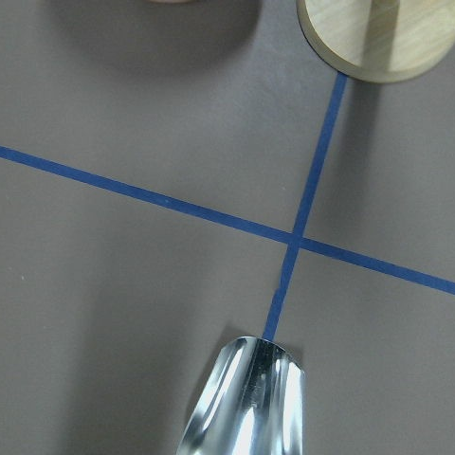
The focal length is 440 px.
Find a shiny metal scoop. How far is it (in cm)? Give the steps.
Position in the image: (247, 412)
Edges: (201, 395), (303, 395)
Apparent size = 303 - 201 = 102 px
Physical size: about 8.3 cm
Depth = focal length * physical size / apparent size = 440 * 8.3 / 102 = 35.8 cm
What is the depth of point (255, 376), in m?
0.351
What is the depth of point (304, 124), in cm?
39.0
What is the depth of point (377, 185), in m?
0.383
